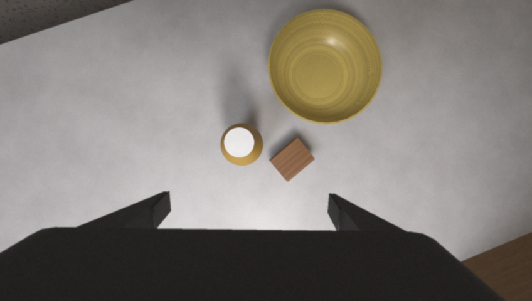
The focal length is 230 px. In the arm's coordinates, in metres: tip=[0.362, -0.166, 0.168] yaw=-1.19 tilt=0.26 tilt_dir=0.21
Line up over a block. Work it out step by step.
Block: at (292, 159)
Spot straight below the gripper: (252, 172)
Offset right in the image ≈ 0.061 m
Offset up in the image ≈ 0.023 m
Image right, in the arm's axes = (cos(yaw), sin(yaw)) = (cos(-1.19), sin(-1.19)) = (0.372, -0.928)
Image up, in the arm's axes = (-sin(yaw), cos(yaw)) = (0.928, 0.372)
Move = offset right × image right + offset up × image up = 0.061 × (0.372, -0.928) + 0.023 × (0.928, 0.372) = (0.044, -0.048) m
Goal = tip + move = (0.362, -0.166) + (0.044, -0.048) = (0.406, -0.214) m
Length of the move = √(0.044² + (-0.048)²) = 0.065 m
Lined up before the move (within 0.02 m)? 0.065 ≥ 0.02, so no
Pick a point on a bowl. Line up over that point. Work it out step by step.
Bowl: at (325, 66)
Spot straight below the gripper: (252, 172)
Offset right in the image ≈ 0.121 m
Offset up in the image ≈ 0.180 m
Image right, in the arm's axes = (cos(yaw), sin(yaw)) = (cos(-1.19), sin(-1.19)) = (0.372, -0.928)
Image up, in the arm's axes = (-sin(yaw), cos(yaw)) = (0.928, 0.372)
Move = offset right × image right + offset up × image up = 0.121 × (0.372, -0.928) + 0.180 × (0.928, 0.372) = (0.212, -0.045) m
Goal = tip + move = (0.362, -0.166) + (0.212, -0.045) = (0.574, -0.211) m
Length of the move = √(0.212² + (-0.045)²) = 0.217 m
Lined up before the move (within 0.02 m)? 0.217 ≥ 0.02, so no
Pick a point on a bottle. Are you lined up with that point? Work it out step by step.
Bottle: at (241, 144)
Spot straight below the gripper: (252, 172)
Offset right in the image ≈ -0.010 m
Offset up in the image ≈ 0.040 m
Image right, in the arm's axes = (cos(yaw), sin(yaw)) = (cos(-1.19), sin(-1.19)) = (0.372, -0.928)
Image up, in the arm's axes = (-sin(yaw), cos(yaw)) = (0.928, 0.372)
Move = offset right × image right + offset up × image up = -0.010 × (0.372, -0.928) + 0.040 × (0.928, 0.372) = (0.033, 0.024) m
Goal = tip + move = (0.362, -0.166) + (0.033, 0.024) = (0.395, -0.142) m
Length of the move = √(0.033² + 0.024²) = 0.041 m
Lined up (within 0.02 m)? 0.041 ≥ 0.02, so no
